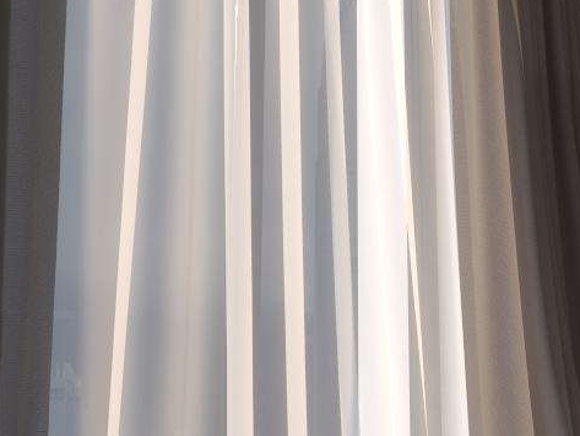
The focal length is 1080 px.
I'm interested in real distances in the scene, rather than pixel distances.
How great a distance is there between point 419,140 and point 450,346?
57cm

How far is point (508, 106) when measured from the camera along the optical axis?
3.23m

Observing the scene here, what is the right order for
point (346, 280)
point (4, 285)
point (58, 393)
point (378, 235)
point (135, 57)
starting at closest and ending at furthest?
point (4, 285)
point (58, 393)
point (135, 57)
point (346, 280)
point (378, 235)

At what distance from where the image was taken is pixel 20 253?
168 centimetres

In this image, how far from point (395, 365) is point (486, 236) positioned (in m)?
0.57

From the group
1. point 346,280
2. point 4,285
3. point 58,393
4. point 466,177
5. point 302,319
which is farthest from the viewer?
point 466,177

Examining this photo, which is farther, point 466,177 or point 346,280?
point 466,177

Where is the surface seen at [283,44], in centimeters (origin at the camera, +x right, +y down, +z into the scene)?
(-1, -37, 236)

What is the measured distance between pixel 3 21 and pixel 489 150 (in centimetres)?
181

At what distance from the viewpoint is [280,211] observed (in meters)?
2.32

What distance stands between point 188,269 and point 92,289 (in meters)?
0.24

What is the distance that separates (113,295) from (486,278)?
4.71 ft

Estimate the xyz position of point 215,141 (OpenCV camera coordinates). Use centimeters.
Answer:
(-15, -15, 221)

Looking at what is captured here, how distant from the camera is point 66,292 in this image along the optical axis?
1895mm

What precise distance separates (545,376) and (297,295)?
3.55 ft

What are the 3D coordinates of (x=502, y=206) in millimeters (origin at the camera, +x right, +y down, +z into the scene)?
(614, -28, 3116)

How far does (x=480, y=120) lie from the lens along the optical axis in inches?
124

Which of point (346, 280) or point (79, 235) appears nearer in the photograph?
point (79, 235)

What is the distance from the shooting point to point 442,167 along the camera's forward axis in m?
2.98

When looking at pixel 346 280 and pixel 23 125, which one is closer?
pixel 23 125

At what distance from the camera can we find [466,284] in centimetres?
301

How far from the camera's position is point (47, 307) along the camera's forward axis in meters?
1.75

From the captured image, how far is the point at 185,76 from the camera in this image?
2.13 meters
